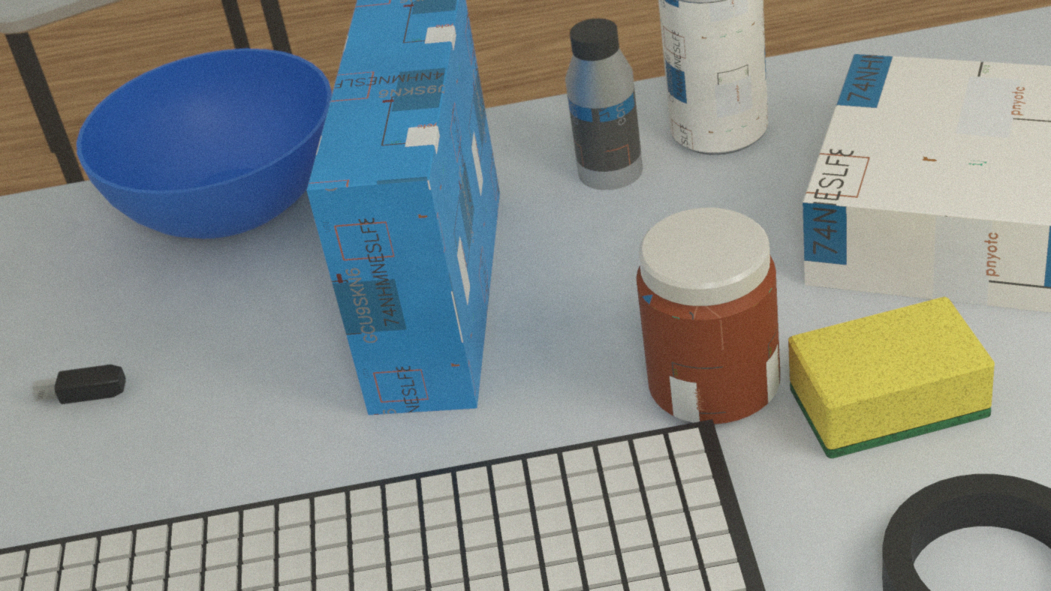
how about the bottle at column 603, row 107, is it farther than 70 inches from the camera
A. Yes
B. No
B. No
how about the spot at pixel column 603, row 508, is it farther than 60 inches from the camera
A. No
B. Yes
A. No
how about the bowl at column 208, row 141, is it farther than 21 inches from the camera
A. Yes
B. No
A. Yes
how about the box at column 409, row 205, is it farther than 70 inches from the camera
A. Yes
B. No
B. No
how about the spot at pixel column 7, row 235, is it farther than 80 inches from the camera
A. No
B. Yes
A. No
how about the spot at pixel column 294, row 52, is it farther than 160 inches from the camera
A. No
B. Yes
A. No
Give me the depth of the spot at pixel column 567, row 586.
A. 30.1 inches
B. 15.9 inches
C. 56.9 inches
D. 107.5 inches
A. 30.1 inches
